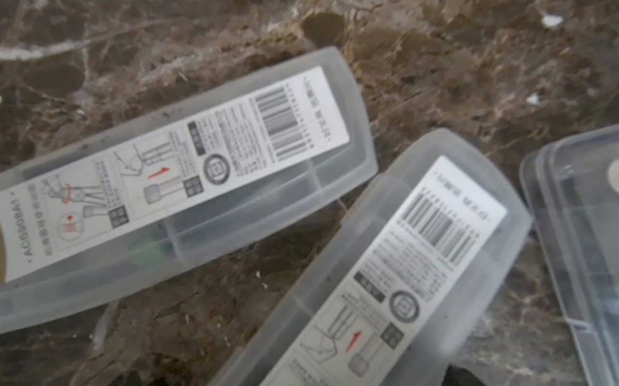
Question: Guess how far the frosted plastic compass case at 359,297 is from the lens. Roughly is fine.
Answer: 4 in or so.

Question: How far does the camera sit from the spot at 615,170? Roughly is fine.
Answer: It's 4 in away.

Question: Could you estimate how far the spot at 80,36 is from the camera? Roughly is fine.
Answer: I'd estimate 5 in.

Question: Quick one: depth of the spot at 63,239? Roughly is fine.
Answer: It's roughly 3 in from the lens.

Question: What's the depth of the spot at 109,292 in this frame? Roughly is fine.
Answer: That's 4 in.

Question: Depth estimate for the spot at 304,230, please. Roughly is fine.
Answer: Looks like 4 in.

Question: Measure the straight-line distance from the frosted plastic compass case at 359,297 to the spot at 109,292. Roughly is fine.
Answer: About 3 in.

